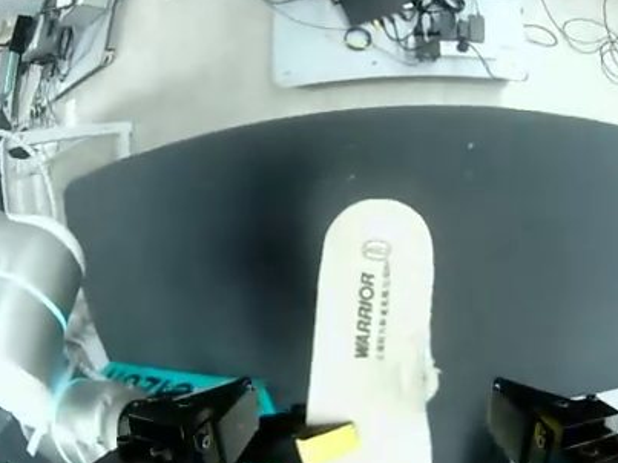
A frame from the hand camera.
The distance from the camera to pixel (155,120) exceeds that to pixel (516,134) by 39.0 inches.
The camera sees pixel (565,68) at a depth of 29.3 inches.
From the lens, pixel (594,388) is about 11.0 inches away.
Of the two, pixel (393,94) and pixel (123,184), the farther is pixel (393,94).
In this image, the depth of pixel (470,410) is roughly 13.7 inches.
Pixel (565,68) lies at a distance from pixel (155,120) of about 62.6 inches.
